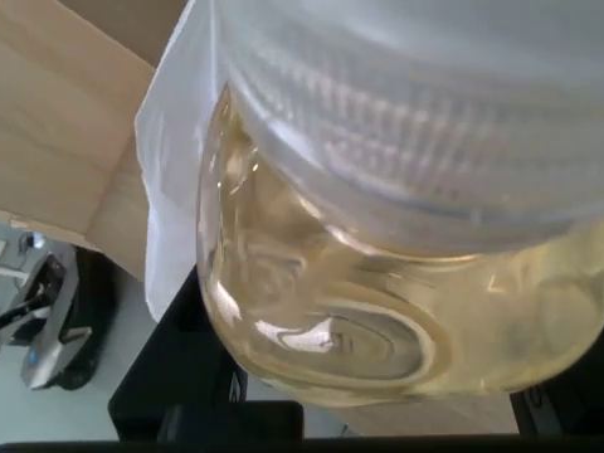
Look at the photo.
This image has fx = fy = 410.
Query: Am I right that pixel x=118, y=214 is closer to the camera than pixel x=111, y=357, or not? Return JSON.
Result: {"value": true}
Query: Say whether pixel x=22, y=427 sits closer to the lens than pixel x=39, y=48 does. Return JSON.
Result: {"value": false}
Query: At what distance from the camera does pixel x=68, y=189 appear, in m? Return JSON.
Result: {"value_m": 0.693}
Query: Pixel x=11, y=189 further away than pixel x=55, y=291? Return JSON.
Result: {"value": false}
